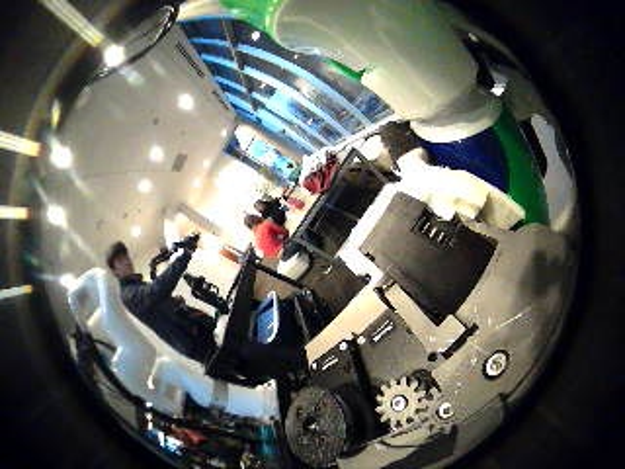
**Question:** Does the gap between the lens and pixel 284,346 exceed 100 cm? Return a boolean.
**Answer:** False

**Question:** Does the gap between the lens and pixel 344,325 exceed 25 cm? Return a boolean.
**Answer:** True

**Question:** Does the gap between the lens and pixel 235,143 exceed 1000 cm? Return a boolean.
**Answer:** False

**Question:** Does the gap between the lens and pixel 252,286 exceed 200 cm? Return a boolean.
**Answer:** False

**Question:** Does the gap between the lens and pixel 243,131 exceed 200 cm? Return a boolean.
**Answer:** True

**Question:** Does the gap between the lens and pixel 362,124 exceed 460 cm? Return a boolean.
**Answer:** False

